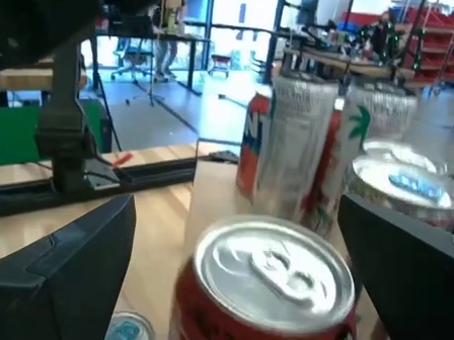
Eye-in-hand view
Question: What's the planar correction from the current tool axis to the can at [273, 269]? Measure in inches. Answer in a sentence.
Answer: Go 0.4 inches to the right and 0.8 inches down.

